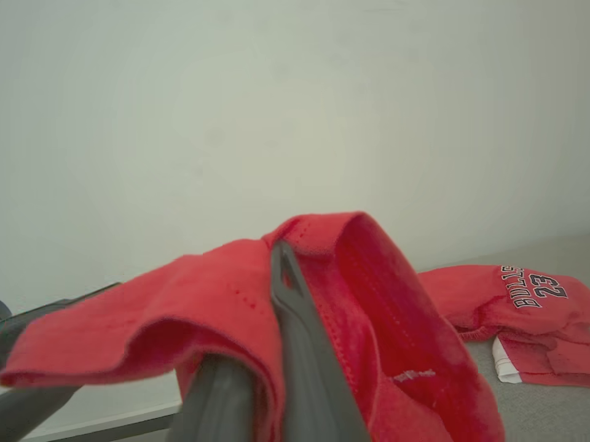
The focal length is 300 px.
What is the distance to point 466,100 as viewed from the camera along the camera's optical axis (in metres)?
0.612

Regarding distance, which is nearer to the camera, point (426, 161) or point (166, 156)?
point (166, 156)

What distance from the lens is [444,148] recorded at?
0.639m

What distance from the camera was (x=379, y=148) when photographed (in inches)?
24.34

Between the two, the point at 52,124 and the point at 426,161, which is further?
the point at 426,161

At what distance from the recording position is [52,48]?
458mm

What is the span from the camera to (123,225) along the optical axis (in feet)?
1.837

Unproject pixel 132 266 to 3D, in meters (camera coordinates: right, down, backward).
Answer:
(-0.321, 0.091, -0.583)

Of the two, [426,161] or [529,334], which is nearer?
[529,334]

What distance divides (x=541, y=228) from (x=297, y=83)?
2.207ft

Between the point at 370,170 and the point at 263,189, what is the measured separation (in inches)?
8.80

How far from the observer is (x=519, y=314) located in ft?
1.035

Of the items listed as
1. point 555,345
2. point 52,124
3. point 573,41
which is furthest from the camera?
point 573,41

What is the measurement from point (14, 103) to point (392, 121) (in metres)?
0.677

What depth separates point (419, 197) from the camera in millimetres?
666

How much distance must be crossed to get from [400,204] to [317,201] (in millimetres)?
184

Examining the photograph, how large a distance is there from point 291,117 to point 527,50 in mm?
493

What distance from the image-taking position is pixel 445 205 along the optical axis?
26.84 inches

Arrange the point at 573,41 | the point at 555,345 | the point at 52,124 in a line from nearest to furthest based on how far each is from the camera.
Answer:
the point at 555,345, the point at 52,124, the point at 573,41

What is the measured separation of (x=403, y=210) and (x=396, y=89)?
247 mm

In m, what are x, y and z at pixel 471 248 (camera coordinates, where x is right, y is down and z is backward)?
(0.415, 0.066, -0.725)

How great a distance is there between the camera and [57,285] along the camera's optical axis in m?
0.562

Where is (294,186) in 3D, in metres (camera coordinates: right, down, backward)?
(-0.001, -0.069, -0.607)
